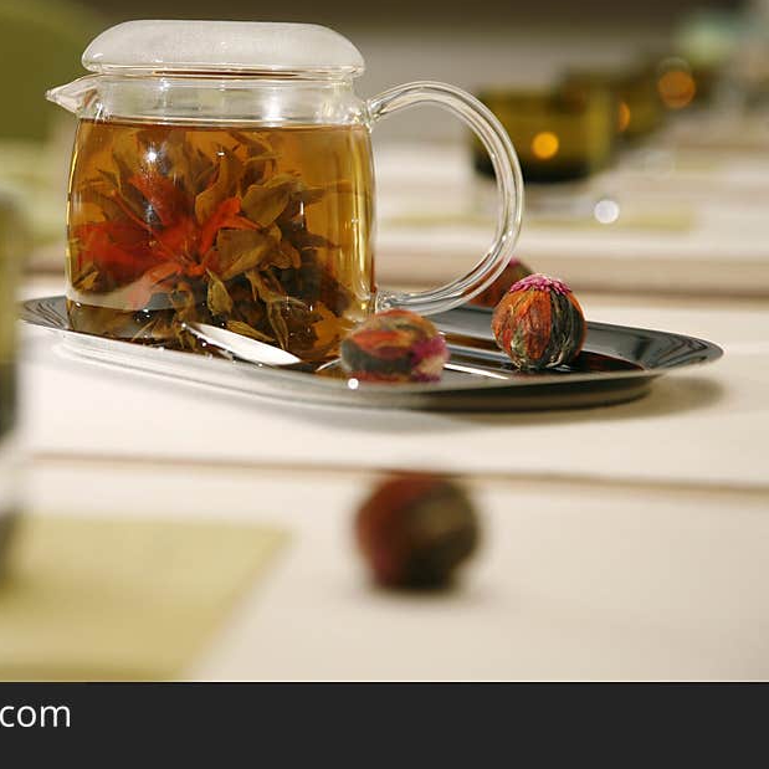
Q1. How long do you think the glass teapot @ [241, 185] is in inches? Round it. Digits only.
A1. 5

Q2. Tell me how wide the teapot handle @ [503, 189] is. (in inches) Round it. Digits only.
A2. 2

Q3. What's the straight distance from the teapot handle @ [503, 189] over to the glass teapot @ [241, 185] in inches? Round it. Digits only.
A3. 4

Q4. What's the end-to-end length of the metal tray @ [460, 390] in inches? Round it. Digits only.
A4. 8

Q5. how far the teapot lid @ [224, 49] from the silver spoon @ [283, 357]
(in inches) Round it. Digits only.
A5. 4

